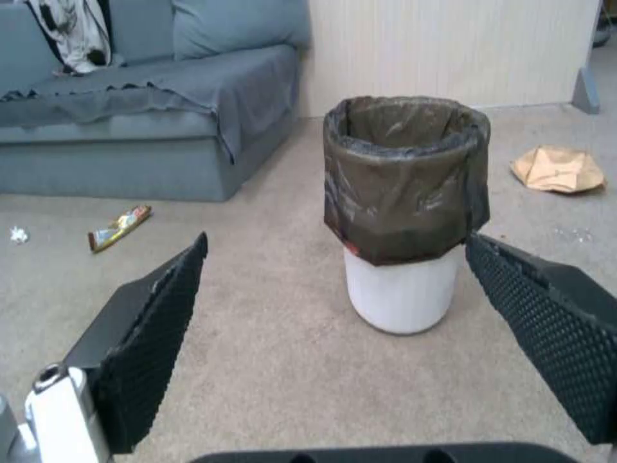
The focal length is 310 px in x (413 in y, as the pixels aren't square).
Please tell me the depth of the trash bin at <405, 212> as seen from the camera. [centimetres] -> The camera is 46.2 cm from the trash bin at <405, 212>.
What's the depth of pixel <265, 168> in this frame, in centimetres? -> Looks like 123.7 cm.
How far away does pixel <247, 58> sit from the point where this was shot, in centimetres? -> Somewhere near 124.3 cm.
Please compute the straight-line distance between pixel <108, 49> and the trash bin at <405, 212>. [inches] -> roughly 71.0 in
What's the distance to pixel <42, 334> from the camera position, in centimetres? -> Estimated at 64.3 cm.
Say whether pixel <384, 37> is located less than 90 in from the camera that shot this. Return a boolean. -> True
